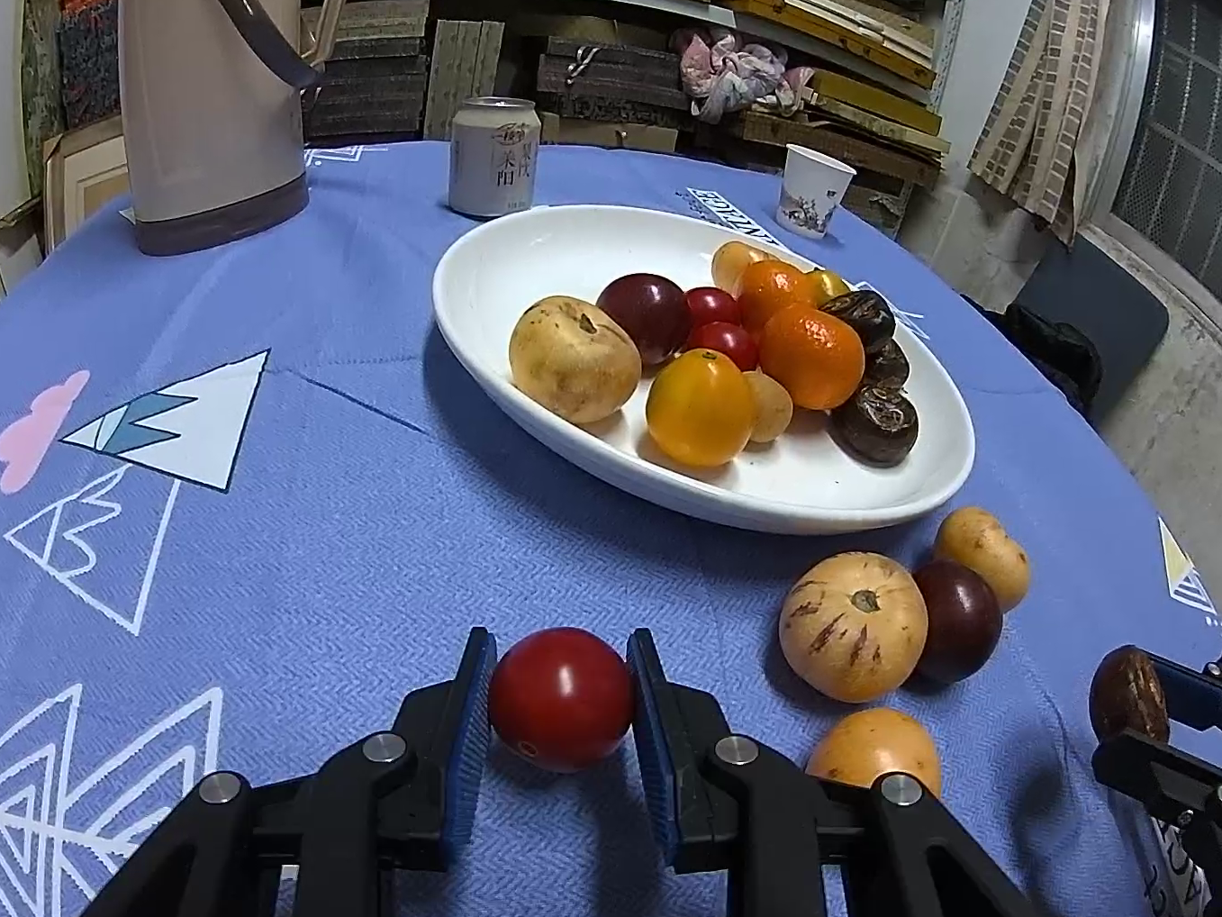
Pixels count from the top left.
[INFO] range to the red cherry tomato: 10.0 cm.
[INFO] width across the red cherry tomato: 2.9 cm.
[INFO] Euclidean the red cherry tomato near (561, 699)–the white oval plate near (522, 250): 24.2 cm.
